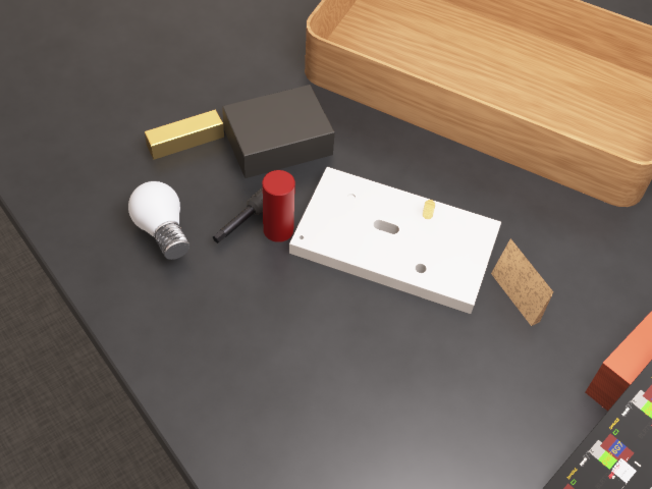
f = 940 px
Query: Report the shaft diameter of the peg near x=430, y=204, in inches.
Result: 0.4
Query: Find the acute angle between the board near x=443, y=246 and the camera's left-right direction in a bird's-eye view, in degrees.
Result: 20
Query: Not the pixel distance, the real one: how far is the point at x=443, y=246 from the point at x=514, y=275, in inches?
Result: 2.8
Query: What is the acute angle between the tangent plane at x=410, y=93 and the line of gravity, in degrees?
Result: 0
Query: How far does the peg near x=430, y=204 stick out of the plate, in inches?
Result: 0.7
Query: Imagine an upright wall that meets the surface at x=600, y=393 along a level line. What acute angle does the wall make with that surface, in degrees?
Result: 0
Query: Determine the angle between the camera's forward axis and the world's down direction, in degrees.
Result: 35
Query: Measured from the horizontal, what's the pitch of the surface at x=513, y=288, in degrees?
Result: 79
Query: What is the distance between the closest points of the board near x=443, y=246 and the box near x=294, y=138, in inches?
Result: 0.9
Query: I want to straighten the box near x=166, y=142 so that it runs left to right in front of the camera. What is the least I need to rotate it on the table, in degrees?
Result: 26
